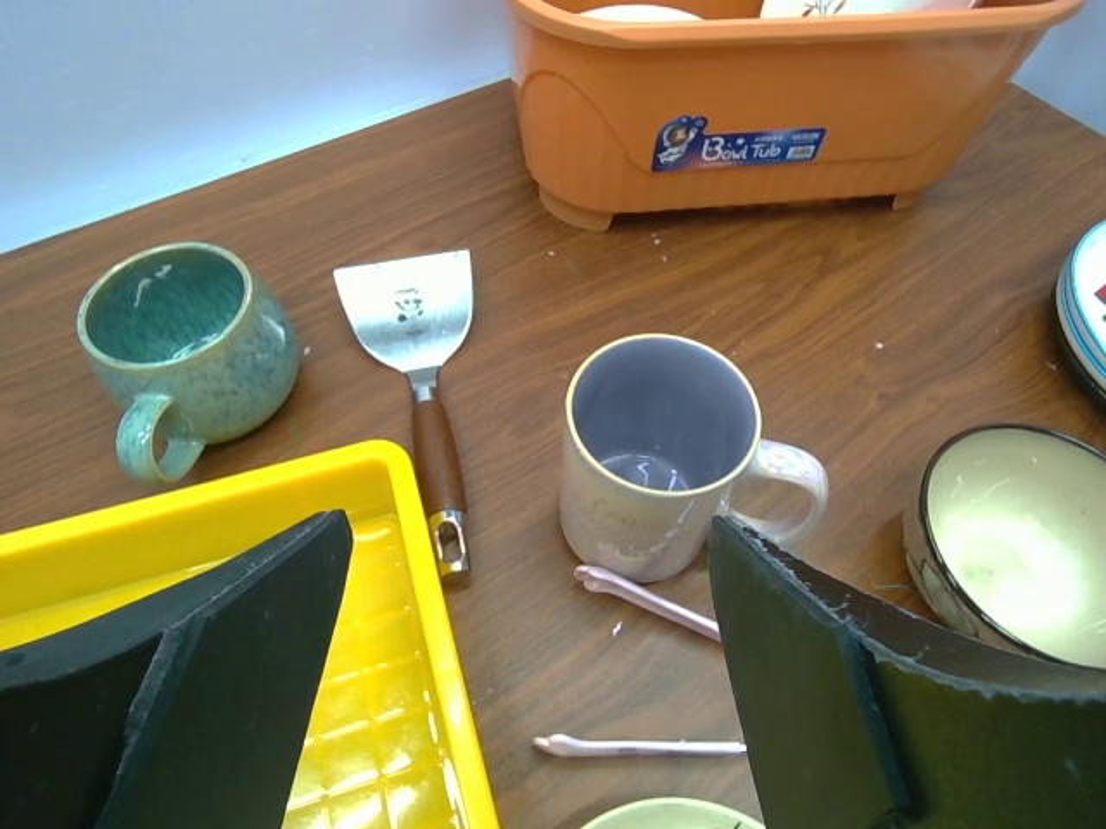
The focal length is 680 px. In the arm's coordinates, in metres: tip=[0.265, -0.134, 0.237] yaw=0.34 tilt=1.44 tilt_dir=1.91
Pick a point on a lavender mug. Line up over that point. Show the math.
Lavender mug: pixel (657, 458)
Going straight down, the gripper lands at: (543, 721)
Gap right in the image: about 0.065 m
Gap up in the image: about 0.137 m
Image right, in the arm's axes = (cos(yaw), sin(yaw)) = (cos(0.34), sin(0.34)) = (0.943, 0.333)
Image up, in the arm's axes = (-sin(yaw), cos(yaw)) = (-0.333, 0.943)
Move = gap right * image right + gap up * image up = 0.065 * (0.943, 0.333) + 0.137 * (-0.333, 0.943) = (0.016, 0.151) m
Target = tip + move = (0.265, -0.134) + (0.016, 0.151) = (0.281, 0.017) m
Length of the move = sqrt(0.016^2 + 0.151^2) = 0.152 m
Already lined up (within 0.02 m)? 0.152 >= 0.02, so no
